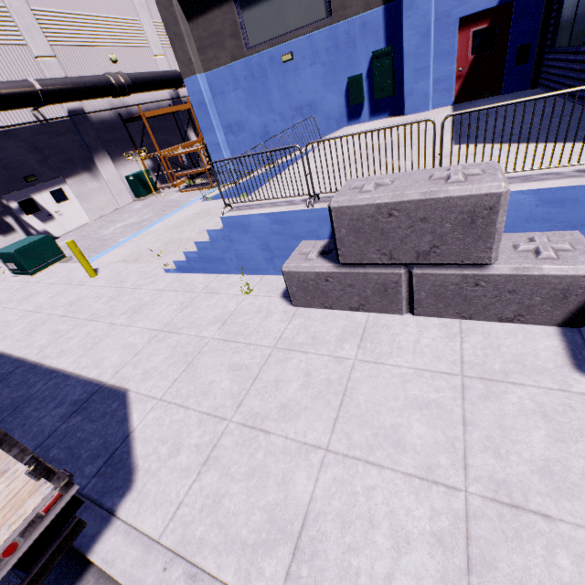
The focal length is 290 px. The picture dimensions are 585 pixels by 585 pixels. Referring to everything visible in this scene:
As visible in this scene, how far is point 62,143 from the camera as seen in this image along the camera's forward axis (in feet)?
50.9

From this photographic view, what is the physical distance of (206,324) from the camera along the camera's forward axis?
5.43 metres

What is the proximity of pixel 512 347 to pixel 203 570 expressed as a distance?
12.9ft

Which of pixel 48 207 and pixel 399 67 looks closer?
pixel 399 67

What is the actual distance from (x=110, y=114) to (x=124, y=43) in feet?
16.0

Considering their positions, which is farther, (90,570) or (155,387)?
(155,387)

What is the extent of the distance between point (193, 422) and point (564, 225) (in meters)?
5.42

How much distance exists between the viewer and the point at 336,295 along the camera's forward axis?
4.69 meters

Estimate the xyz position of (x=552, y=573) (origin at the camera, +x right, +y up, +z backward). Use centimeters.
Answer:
(178, -192, -200)

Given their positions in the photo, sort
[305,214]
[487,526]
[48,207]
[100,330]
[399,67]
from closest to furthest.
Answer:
[487,526], [305,214], [100,330], [399,67], [48,207]

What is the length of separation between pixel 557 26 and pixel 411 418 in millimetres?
12385

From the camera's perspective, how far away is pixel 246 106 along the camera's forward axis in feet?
46.8

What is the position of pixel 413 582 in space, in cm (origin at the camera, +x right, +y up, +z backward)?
(88, -210, -212)

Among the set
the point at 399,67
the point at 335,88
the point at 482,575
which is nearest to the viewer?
the point at 482,575

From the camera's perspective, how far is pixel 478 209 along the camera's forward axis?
320 centimetres

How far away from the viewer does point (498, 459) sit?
8.59 ft

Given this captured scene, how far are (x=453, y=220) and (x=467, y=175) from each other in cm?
57

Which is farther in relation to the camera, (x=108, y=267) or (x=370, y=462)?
(x=108, y=267)

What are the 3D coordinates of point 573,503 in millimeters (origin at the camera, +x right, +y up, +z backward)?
(2179, -1633, -2268)

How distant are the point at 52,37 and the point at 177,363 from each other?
20287mm

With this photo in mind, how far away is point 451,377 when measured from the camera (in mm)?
3391

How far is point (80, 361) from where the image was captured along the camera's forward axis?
5.37m

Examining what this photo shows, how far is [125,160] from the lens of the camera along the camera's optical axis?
18.6 m
